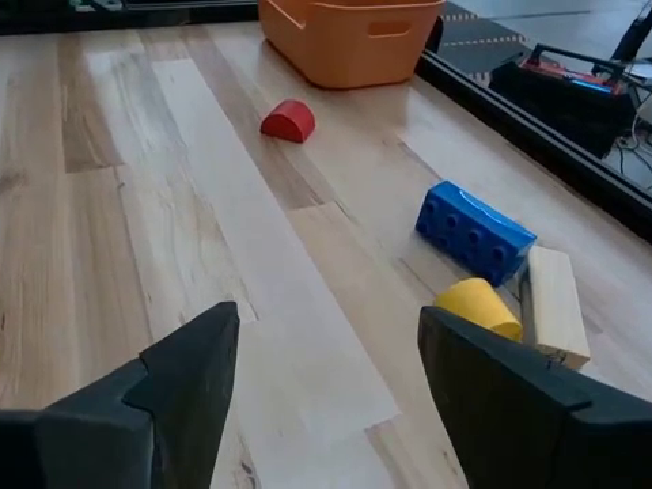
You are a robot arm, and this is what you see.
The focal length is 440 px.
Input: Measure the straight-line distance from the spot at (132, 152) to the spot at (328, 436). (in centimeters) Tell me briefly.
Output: About 24.9 cm apart.
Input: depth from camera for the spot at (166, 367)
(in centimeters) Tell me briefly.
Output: Roughly 7.0 cm.
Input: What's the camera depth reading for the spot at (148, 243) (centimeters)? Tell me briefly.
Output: The spot at (148, 243) sits about 25.6 cm away.
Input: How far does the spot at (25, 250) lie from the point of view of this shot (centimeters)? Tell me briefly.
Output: Somewhere near 23.9 cm.
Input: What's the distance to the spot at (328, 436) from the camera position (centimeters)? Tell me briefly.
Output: Looks like 18.7 cm.
